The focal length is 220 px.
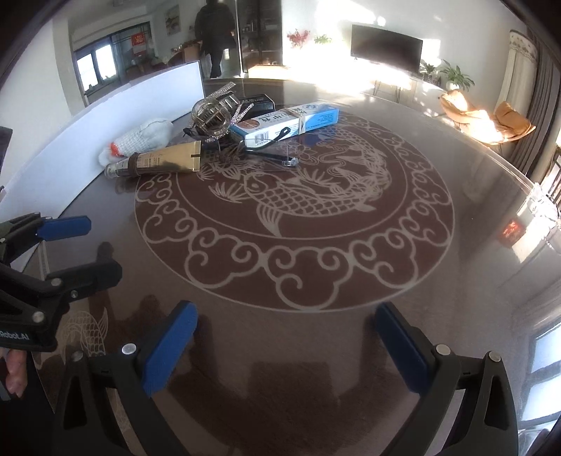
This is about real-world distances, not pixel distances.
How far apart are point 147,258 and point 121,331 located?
61mm

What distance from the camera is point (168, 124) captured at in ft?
0.749

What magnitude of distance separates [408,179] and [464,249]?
9.3cm

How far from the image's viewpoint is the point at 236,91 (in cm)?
41.2

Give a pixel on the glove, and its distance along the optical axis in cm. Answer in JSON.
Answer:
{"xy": [143, 137], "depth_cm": 20.9}

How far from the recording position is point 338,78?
2190mm

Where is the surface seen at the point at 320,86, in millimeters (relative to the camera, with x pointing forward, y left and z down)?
(422, -88, -372)

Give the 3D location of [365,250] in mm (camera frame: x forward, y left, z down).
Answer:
(143, -57, 7)

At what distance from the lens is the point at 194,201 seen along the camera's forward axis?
177 millimetres

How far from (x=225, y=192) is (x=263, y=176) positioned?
1.53 inches

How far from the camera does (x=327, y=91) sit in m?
0.396

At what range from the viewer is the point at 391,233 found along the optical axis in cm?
15.1

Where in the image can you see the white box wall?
[87, 140]

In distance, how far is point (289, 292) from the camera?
0.416 feet

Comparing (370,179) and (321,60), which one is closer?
(370,179)

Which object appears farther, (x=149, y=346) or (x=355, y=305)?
(x=355, y=305)

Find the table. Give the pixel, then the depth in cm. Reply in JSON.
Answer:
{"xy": [315, 245], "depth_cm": 14.7}

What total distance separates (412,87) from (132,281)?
2.953m

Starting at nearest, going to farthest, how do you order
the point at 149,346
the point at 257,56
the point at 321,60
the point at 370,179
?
the point at 149,346, the point at 370,179, the point at 321,60, the point at 257,56

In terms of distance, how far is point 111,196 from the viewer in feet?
0.643
